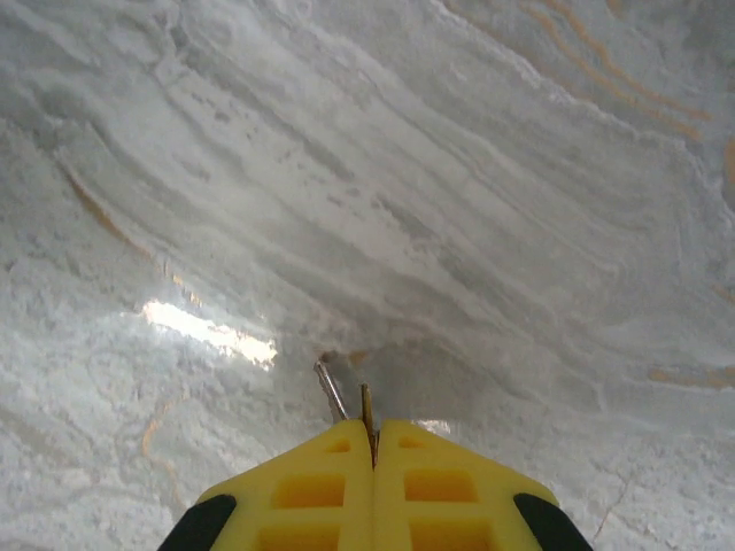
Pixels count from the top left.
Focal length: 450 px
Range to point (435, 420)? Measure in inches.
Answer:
approximately 4.1 in
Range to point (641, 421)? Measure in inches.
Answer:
approximately 4.0 in
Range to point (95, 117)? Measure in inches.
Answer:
approximately 3.6 in
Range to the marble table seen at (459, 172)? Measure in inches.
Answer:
approximately 3.6 in
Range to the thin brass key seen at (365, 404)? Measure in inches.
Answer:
approximately 4.0 in
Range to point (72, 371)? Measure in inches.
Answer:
approximately 4.1 in
